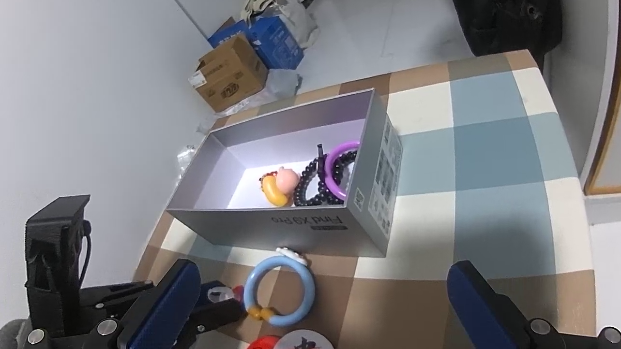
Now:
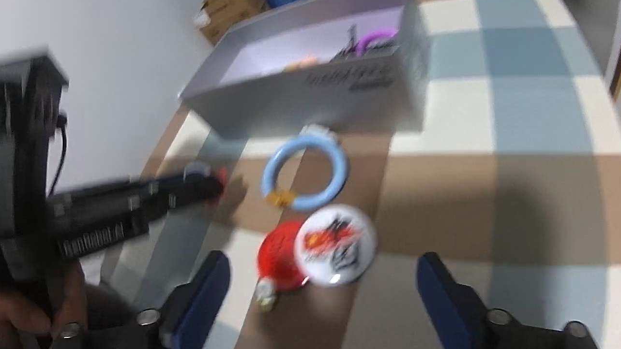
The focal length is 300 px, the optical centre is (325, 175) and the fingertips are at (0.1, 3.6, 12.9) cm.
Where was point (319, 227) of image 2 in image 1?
[290, 346]
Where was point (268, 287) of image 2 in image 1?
out of view
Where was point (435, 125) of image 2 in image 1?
[397, 250]
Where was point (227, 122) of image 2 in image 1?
[210, 232]
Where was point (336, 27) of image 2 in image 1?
[309, 134]
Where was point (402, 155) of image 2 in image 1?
[366, 279]
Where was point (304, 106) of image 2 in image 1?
[275, 231]
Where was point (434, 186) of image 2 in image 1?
[390, 315]
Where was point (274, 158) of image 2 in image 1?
[254, 273]
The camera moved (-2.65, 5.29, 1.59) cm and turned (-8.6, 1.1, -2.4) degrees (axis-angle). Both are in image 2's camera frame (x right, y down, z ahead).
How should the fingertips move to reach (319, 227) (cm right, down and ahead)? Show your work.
Same point in image 1: (290, 346)
Lens distortion: too large to triangulate
Depth ~ 16.1 cm
Right of the camera = (x - centre x) * depth / focal length = (319 - 325) * 16.1 / 300 = -0.3 cm
Down from the camera = (y - centre y) * depth / focal length = (227 - 175) * 16.1 / 300 = 2.8 cm
Offset = (right, down, depth) - fingertips = (-0.3, 2.8, 16.1) - (0.1, 3.6, 12.9) = (-0.4, -0.8, 3.2) cm
Would the fingertips close on that exact spot? no
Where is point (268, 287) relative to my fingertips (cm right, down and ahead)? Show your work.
Same point in image 1: out of view, so can't triangulate
Depth ~ 15.4 cm
Right of the camera ~ -3.1 cm
Down from the camera ~ 6.1 cm
Offset = (right, down, depth) - fingertips = (-3.1, 6.1, 15.4) - (0.1, 3.6, 12.9) = (-3.2, 2.5, 2.5) cm
Would the fingertips close on that exact spot? no
